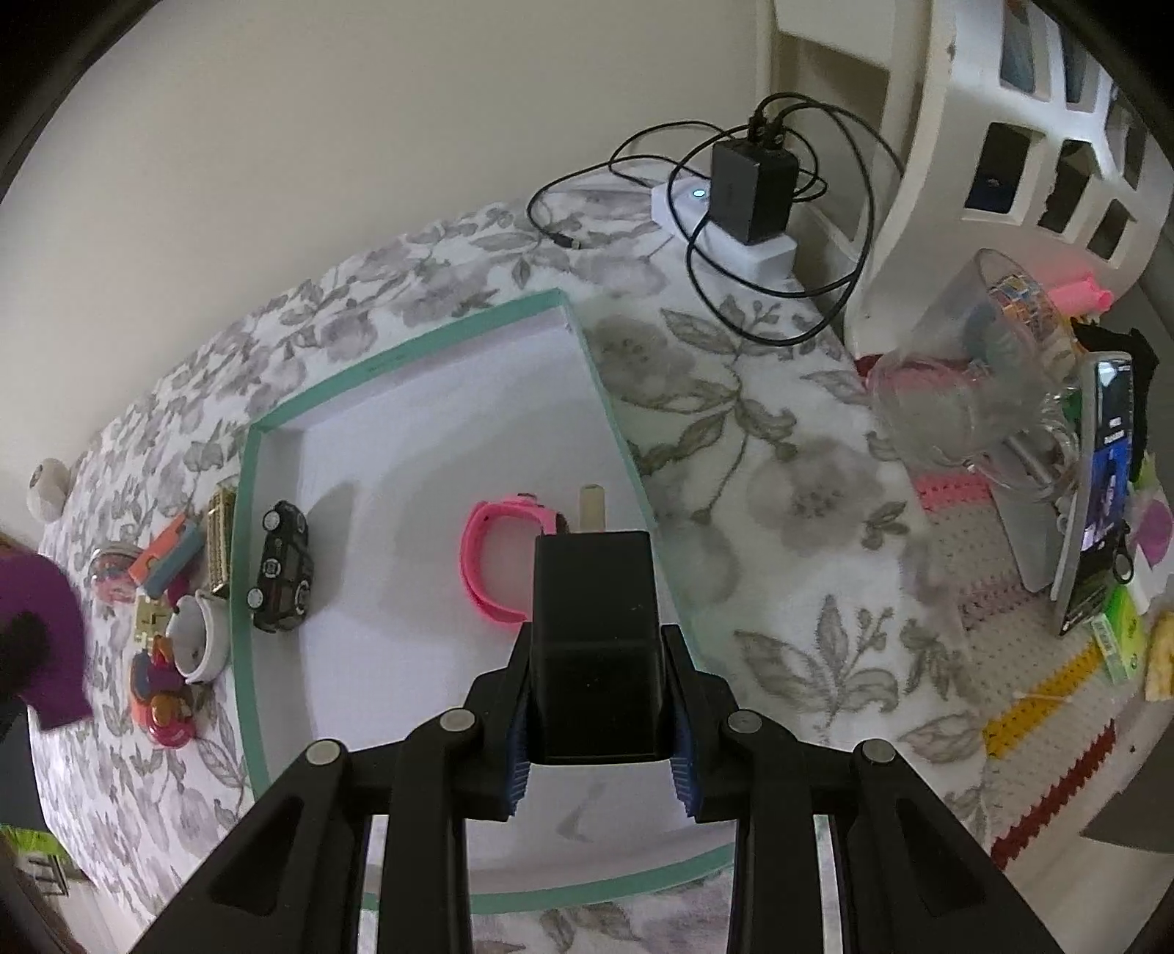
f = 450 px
gripper opening for the black plug adapter near (595, 639) = 0.028 meters
the tray near (246, 514) distance from the black toy car near (283, 569) = 0.067 meters
